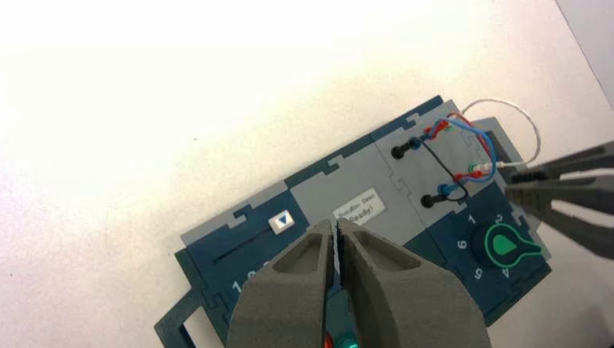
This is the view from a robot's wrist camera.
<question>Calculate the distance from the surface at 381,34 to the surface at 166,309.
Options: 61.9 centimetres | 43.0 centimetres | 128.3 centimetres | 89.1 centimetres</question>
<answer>43.0 centimetres</answer>
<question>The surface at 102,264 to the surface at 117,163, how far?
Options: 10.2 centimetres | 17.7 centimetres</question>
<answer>10.2 centimetres</answer>
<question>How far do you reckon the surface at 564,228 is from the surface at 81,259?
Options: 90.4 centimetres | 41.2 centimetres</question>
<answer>41.2 centimetres</answer>
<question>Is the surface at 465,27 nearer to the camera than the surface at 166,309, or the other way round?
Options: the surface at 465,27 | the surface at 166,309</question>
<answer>the surface at 166,309</answer>
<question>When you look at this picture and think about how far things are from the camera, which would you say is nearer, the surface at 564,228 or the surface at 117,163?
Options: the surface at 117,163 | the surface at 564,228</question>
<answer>the surface at 564,228</answer>
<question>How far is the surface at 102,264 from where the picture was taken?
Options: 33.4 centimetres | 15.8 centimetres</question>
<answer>33.4 centimetres</answer>
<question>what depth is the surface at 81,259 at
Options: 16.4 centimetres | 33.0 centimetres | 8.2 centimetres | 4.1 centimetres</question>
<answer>33.0 centimetres</answer>
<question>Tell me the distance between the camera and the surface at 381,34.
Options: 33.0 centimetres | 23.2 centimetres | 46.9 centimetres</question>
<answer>46.9 centimetres</answer>
